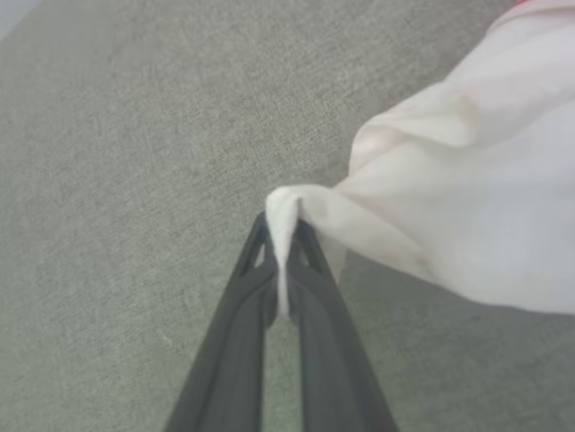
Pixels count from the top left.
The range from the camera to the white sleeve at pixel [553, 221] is 87 mm.
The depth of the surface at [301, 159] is 133 mm.
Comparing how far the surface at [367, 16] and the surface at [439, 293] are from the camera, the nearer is the surface at [439, 293].
